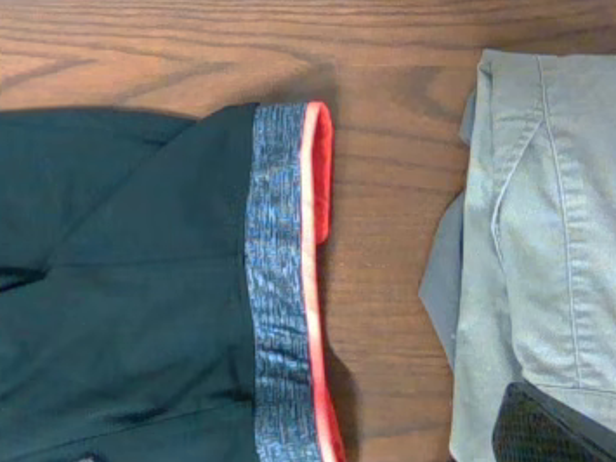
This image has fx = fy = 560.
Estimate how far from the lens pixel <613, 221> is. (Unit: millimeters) Approximately 345 mm
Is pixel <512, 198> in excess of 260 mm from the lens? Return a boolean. True
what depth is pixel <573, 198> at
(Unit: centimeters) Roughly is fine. Approximately 35 cm
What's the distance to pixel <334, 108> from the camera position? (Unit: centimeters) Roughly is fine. Approximately 41 cm
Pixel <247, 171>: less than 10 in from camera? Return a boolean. False
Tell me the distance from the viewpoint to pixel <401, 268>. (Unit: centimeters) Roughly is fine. Approximately 39 cm
